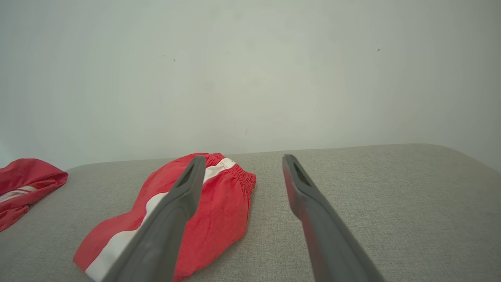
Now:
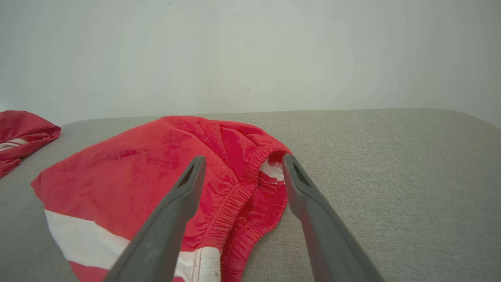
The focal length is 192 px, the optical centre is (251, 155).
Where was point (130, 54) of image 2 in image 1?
[136, 102]
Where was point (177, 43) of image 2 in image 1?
[181, 93]
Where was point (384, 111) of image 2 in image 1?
[371, 148]
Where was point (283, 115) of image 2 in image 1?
[280, 156]
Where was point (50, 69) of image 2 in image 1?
[57, 115]
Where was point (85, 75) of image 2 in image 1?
[92, 120]
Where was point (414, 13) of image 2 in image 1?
[387, 63]
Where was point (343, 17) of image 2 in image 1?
[325, 69]
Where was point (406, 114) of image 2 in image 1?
[390, 151]
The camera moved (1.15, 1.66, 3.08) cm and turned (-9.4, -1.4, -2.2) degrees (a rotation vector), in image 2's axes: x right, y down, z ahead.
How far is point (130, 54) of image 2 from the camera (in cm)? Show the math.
Match in image 1: (136, 102)
Lens distortion: small
Without the rotation = (136, 102) rotated by (9.4, 1.4, 2.2) degrees = (138, 63)
Parallax in y = 63 − 54 = 9 px, too small to triangulate
Depth ≈ 57.9 cm
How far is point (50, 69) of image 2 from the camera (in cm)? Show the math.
Match in image 1: (57, 115)
Lens distortion: too large to triangulate
Depth ≈ 65.0 cm
